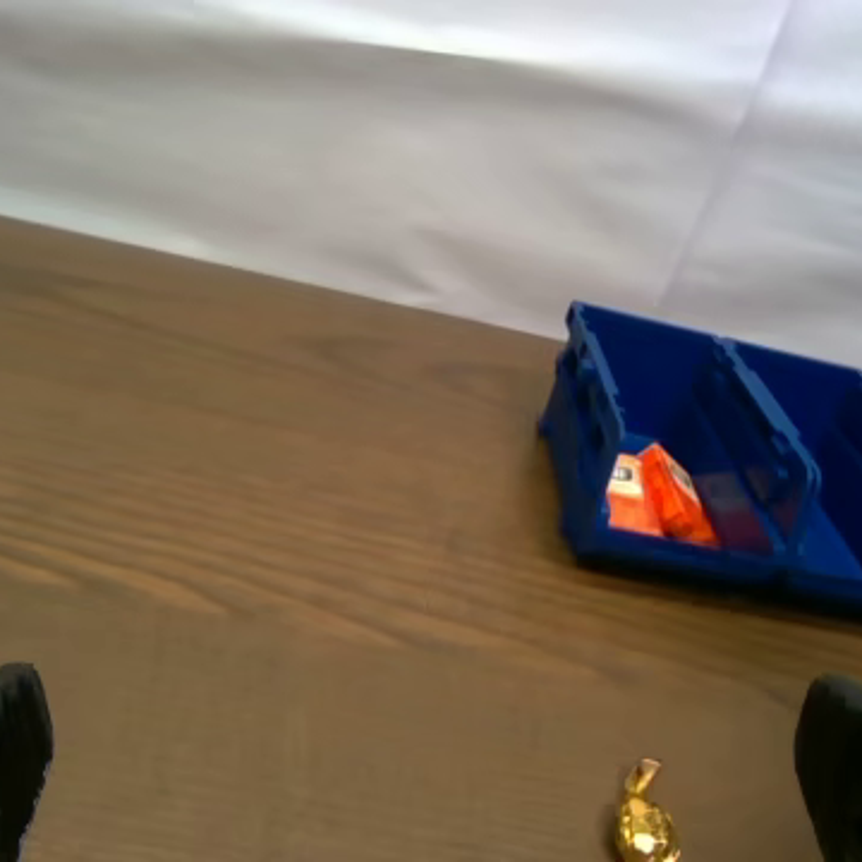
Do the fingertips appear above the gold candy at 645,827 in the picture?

yes

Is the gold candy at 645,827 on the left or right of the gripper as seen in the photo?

right

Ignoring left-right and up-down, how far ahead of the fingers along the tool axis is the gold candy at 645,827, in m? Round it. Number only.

0.11

